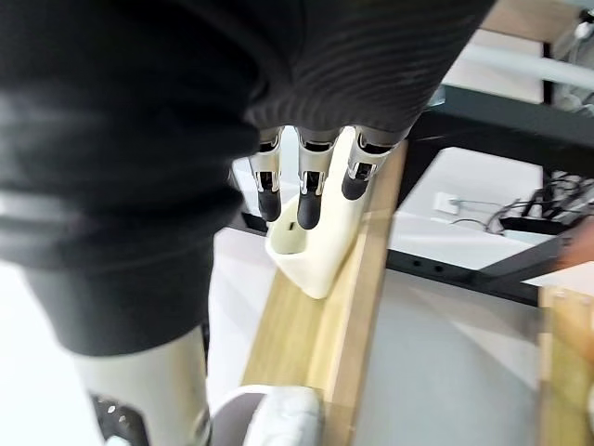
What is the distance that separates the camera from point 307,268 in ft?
0.974

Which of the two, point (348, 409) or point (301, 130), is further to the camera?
point (348, 409)

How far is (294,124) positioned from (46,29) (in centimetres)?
5.8

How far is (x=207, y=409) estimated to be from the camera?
0.082m

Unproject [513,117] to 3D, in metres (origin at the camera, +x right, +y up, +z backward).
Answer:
(0.126, 0.065, -0.157)

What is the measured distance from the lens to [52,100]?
3.6 cm

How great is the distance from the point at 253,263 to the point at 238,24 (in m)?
0.436

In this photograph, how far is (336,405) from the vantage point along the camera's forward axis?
172 mm

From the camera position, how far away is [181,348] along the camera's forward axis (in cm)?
6.6

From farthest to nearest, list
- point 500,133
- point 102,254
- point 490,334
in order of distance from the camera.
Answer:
point 490,334 > point 500,133 > point 102,254

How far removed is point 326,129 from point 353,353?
14.9 centimetres

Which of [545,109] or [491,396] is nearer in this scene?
[545,109]

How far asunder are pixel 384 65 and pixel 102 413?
0.100 m

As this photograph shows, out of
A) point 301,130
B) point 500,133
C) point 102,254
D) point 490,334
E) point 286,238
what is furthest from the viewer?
point 490,334

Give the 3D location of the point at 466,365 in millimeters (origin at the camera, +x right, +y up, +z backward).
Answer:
(244, -183, -389)

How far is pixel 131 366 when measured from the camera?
6.0 cm

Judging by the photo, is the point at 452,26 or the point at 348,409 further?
the point at 348,409

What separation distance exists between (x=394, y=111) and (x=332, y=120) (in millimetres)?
18

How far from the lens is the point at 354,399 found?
175mm

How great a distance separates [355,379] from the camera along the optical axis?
178 millimetres

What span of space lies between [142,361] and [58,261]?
2.8 centimetres

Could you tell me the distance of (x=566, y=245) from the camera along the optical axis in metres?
0.241

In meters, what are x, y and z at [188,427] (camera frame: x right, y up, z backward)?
(-0.027, -0.053, -0.076)
